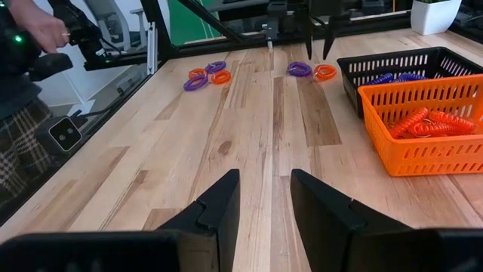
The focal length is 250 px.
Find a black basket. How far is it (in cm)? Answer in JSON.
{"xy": [435, 63], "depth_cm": 36.4}
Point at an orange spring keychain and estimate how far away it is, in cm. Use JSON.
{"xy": [324, 72], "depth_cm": 48.3}
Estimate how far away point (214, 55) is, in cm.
68.0
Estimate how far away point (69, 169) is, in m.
0.358
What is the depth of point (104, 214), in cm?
27.5
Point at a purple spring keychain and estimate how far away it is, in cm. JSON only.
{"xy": [299, 70], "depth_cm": 49.5}
